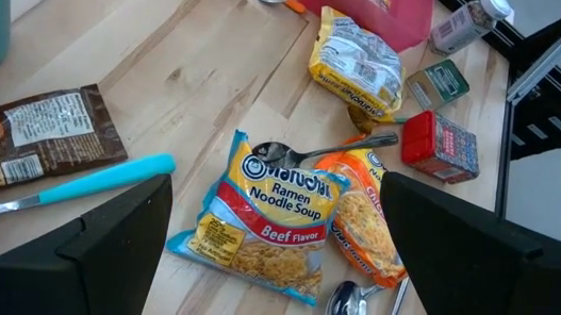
If this photo were printed on clear film and viewed from the back, would the beef ramen packet @ [257, 238] be on the right or left of the brown packet @ [44, 135]?
left
To push the beef ramen packet @ [257, 238] toward the brown packet @ [44, 135], should I put my hand on the left or right side of the beef ramen packet @ [257, 238], as seen from the camera?
right
